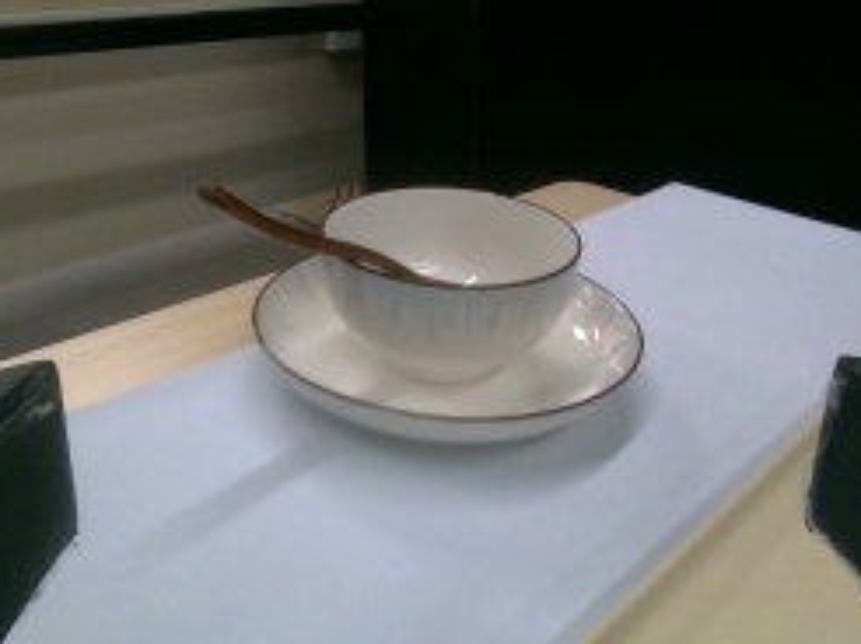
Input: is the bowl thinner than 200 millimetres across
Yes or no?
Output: yes
